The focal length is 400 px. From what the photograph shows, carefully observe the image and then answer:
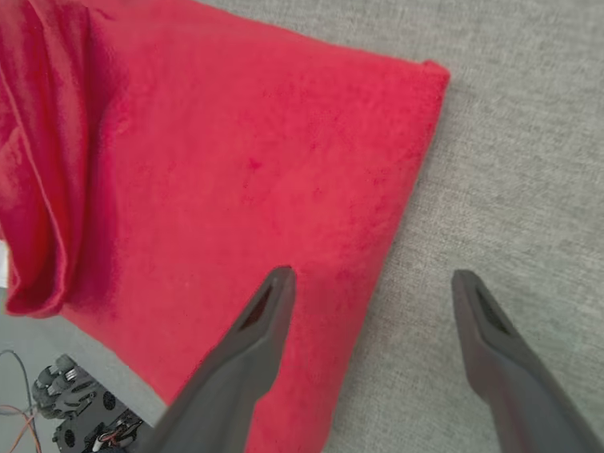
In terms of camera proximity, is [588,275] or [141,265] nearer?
[588,275]

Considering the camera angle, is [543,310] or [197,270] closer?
[543,310]

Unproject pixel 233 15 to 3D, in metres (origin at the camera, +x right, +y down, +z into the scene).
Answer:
(-0.028, -0.088, 0.172)

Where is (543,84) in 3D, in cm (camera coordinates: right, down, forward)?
(7.3, -4.3, 11.1)

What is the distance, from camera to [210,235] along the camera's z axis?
6.55 inches

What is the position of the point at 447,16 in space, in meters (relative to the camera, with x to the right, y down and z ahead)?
(0.048, -0.070, 0.127)

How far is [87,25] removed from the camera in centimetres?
18.4

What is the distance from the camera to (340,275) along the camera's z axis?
5.47 inches

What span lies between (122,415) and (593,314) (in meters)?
0.59

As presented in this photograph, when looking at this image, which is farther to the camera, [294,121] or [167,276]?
[167,276]

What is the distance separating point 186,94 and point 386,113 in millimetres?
87

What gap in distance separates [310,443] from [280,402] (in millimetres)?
19

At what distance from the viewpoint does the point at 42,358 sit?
1.08 m

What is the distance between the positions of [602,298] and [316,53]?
0.12 meters

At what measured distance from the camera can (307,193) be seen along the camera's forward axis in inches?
5.66

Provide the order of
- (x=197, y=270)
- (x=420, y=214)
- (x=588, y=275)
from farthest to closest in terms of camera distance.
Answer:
(x=197, y=270)
(x=420, y=214)
(x=588, y=275)

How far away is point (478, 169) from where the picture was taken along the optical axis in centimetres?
12.0

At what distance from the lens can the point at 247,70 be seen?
0.15m

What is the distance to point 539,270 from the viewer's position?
0.11 metres

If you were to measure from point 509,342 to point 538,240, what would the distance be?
51 mm

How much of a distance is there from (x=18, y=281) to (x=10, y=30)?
0.322ft

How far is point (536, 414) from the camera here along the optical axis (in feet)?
0.20

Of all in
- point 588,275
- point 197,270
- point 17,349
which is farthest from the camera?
point 17,349
